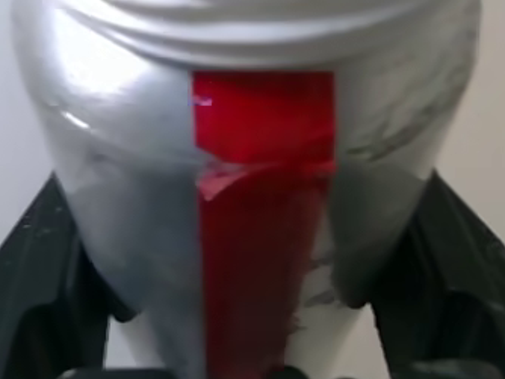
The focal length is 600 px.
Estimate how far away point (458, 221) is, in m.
0.086
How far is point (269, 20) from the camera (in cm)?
5.2
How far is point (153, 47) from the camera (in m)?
0.055
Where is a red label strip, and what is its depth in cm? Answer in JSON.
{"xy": [266, 123], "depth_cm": 5.6}
